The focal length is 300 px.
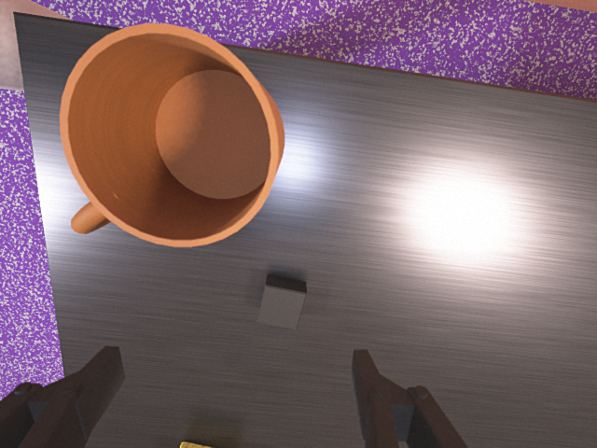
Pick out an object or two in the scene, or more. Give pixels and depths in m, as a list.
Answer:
- mug (169, 136): 0.192 m
- block (282, 301): 0.215 m

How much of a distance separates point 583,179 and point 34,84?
36.4cm

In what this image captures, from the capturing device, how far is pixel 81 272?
226 millimetres

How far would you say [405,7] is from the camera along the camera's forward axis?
0.795m

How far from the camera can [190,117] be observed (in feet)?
0.620

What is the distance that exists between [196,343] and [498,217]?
0.824 ft

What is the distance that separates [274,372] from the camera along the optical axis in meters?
0.258

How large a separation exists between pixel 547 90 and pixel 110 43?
1128mm

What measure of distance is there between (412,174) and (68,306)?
0.277 metres

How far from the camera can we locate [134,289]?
0.231m

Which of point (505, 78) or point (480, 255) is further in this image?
point (505, 78)

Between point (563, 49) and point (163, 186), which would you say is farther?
point (563, 49)

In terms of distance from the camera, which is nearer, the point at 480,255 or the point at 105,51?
the point at 105,51

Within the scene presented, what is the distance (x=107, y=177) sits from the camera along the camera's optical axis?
13.8 cm

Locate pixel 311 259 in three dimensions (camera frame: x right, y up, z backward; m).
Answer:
(0.009, -0.027, -0.225)

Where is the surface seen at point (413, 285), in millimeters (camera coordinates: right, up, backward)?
(89, -47, -233)

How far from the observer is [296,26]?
806 mm

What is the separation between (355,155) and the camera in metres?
0.201
